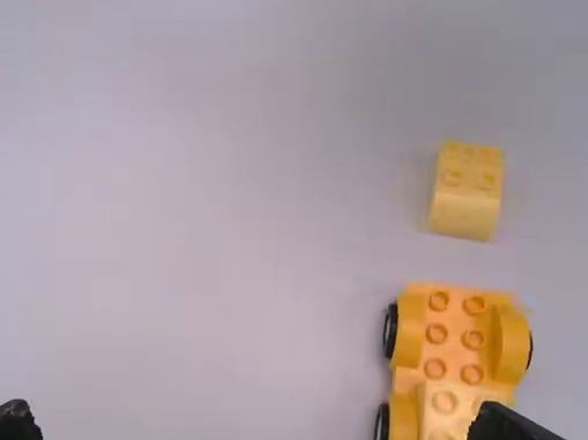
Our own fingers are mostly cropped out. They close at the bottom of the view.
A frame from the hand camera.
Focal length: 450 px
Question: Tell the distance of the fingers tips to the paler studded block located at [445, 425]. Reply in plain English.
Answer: Measured from the fingertips, the paler studded block located at [445, 425] is 11.9cm away.

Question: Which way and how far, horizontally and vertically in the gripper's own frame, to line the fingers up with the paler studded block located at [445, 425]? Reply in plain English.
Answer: The sideways and vertical offset from the gripper's axis to the paler studded block located at [445, 425] is 7.8cm right and 6.5cm down.

